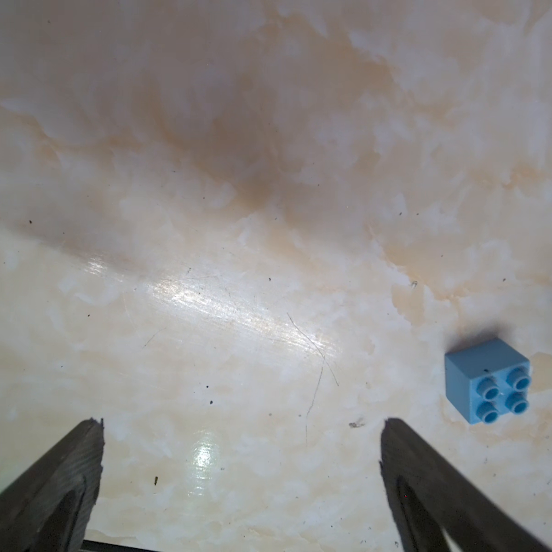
(1) How far must you still advance to be level with the light blue brick at (485, 387)? Answer in cm.
Solution: around 5.0 cm
(2) To grab the light blue brick at (485, 387), do I steer left or right?
Solution: right
